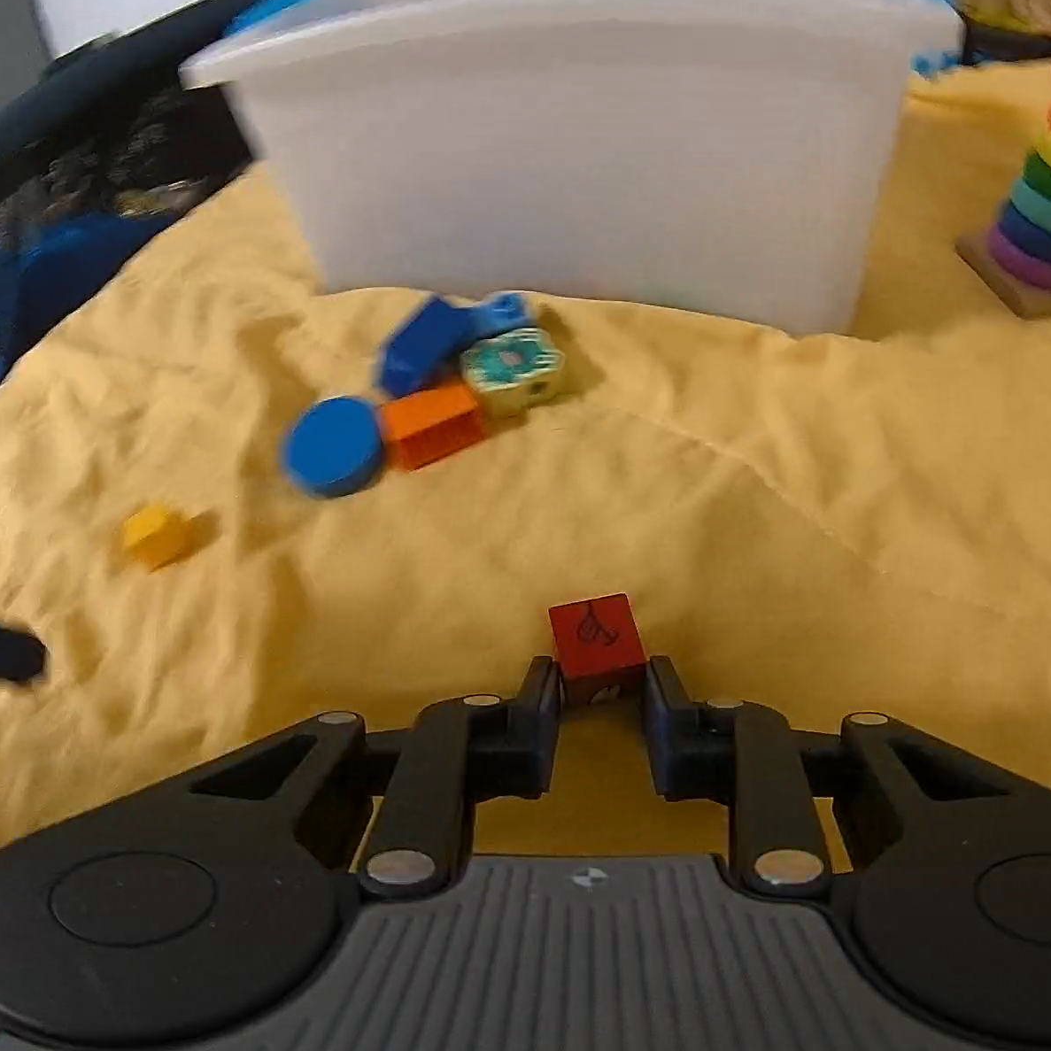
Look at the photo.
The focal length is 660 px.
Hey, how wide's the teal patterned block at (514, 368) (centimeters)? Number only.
3
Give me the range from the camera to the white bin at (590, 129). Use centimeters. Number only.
17
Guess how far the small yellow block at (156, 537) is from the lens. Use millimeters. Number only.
187
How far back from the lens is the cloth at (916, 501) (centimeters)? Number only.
18
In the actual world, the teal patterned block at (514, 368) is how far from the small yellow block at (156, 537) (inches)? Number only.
5
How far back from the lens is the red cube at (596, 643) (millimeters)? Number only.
134
